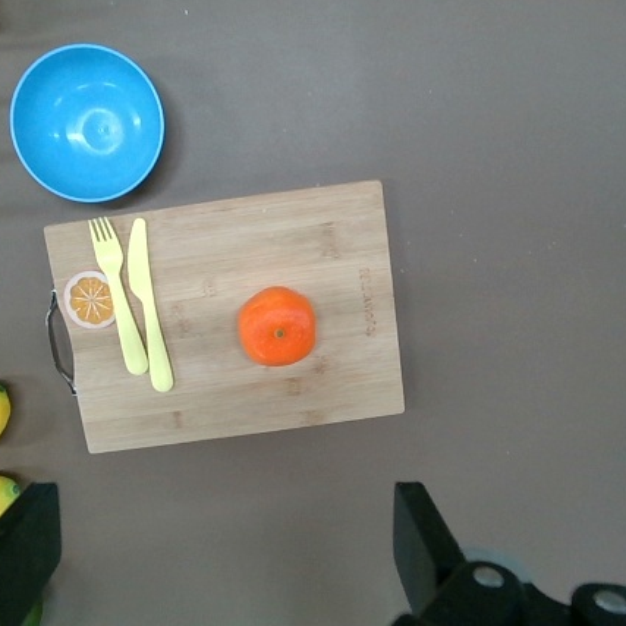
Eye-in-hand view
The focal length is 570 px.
Prompt: Test: the blue bowl width greater than 30 cm? Return a boolean.
Response: false

Prompt: Give me the width of the orange at x=277, y=318, please. Roughly is fine.
Response: 7 cm

Prompt: In this picture, how far from the camera is the yellow plastic fork? Roughly is fine.
Response: 54 cm

